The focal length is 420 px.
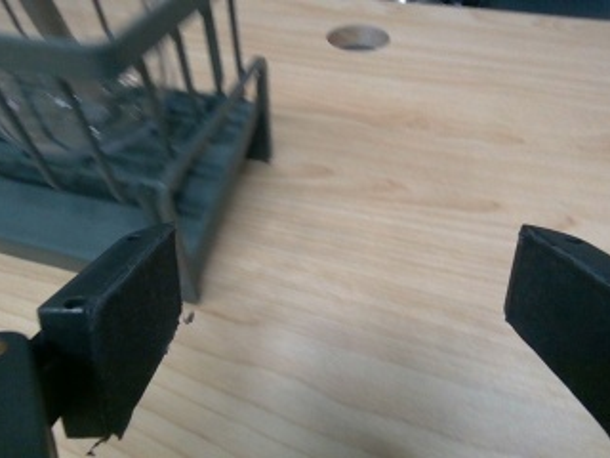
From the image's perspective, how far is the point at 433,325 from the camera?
158mm

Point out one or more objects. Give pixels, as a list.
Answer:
- basket (90, 144)

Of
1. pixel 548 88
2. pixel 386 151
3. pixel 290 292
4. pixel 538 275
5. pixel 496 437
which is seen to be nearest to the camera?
pixel 538 275

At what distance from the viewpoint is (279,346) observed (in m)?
0.154

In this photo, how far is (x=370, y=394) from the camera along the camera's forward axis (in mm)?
142

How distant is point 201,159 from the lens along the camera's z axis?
18.0 centimetres

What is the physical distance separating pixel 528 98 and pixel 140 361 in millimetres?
277

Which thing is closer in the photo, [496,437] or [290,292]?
[496,437]

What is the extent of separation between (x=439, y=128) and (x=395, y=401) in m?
0.163

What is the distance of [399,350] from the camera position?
0.152 metres

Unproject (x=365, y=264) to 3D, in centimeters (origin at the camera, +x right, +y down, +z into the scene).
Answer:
(2.6, 1.5, 17.8)

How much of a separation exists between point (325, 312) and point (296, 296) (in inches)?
0.53

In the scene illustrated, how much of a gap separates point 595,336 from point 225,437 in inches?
4.32

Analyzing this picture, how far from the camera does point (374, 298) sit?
0.547ft

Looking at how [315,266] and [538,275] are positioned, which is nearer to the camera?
[538,275]

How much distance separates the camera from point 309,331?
0.158 meters

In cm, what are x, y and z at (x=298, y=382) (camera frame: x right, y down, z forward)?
(-0.2, 5.4, 14.5)

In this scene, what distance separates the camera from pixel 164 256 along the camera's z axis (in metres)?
0.085
